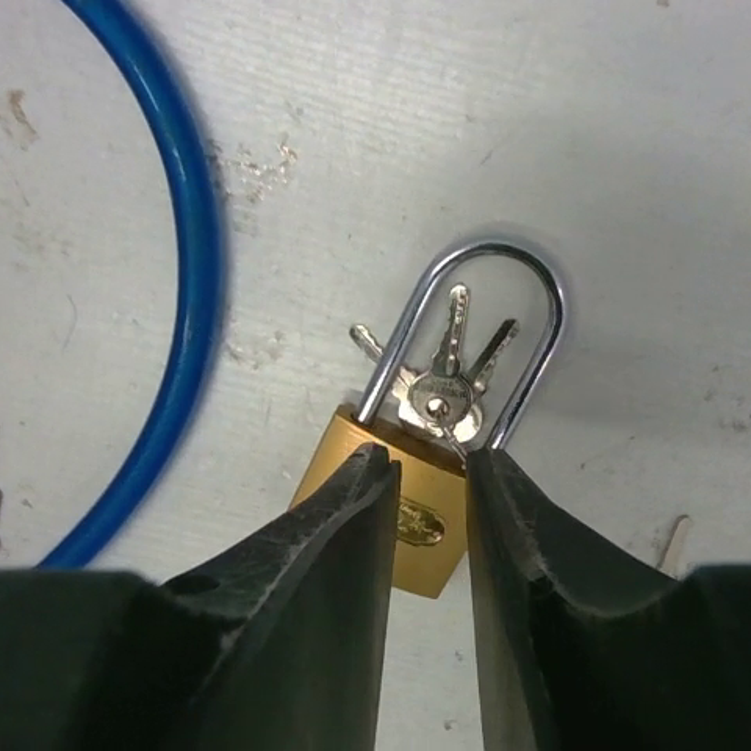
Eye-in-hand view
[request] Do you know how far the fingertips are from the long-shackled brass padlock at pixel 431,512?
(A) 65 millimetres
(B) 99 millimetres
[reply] A
